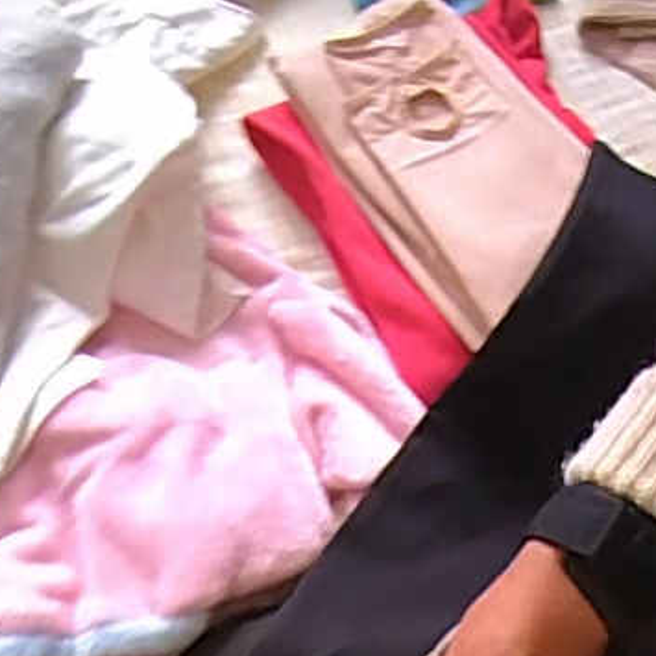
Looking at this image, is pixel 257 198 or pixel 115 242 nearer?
pixel 115 242

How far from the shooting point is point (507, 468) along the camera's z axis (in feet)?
1.92

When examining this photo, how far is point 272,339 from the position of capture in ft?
2.10

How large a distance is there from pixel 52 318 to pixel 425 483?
0.24 metres

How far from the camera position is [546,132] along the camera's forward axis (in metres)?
0.65

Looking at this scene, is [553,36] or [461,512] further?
[553,36]

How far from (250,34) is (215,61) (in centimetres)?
4.6

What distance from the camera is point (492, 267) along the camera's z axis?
1.948 feet

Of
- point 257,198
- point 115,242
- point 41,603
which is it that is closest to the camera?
point 41,603

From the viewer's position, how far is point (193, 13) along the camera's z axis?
76.3cm

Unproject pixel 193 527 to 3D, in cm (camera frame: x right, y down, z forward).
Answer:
(-6.8, 10.1, 54.4)

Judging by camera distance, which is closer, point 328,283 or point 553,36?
point 328,283

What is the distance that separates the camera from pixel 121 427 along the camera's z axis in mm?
578

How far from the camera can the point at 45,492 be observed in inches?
22.78

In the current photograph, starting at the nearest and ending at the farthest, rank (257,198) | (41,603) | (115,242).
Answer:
1. (41,603)
2. (115,242)
3. (257,198)

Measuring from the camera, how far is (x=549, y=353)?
58.9cm

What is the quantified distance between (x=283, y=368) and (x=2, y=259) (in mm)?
173

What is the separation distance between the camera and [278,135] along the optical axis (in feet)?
2.30

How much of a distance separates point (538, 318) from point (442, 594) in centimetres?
16.1

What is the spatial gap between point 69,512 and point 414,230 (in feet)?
0.84

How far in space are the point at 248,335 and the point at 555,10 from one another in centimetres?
35.1

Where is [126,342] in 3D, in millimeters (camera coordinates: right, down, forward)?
(-124, 8, 660)

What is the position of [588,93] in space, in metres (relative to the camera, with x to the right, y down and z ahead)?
(0.189, -0.171, 0.730)
